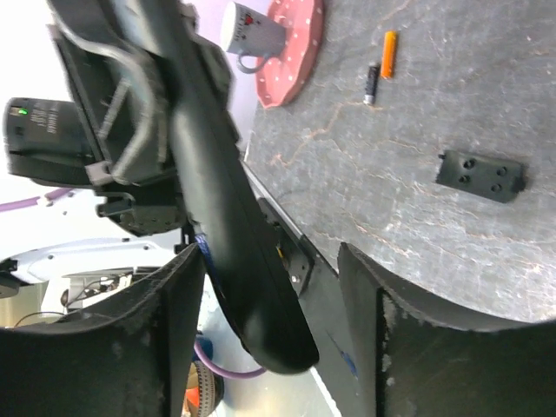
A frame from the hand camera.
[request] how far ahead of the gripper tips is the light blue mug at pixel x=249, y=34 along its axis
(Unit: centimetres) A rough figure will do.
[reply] Looks like 43 cm.
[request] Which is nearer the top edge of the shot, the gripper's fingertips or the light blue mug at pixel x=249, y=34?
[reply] The light blue mug at pixel x=249, y=34 is nearer the top of the shot than the gripper's fingertips.
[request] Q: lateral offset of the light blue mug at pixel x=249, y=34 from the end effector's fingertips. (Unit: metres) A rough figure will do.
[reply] Maybe 0.03 m left.
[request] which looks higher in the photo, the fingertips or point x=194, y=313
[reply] In the photo, the fingertips appear higher than point x=194, y=313.
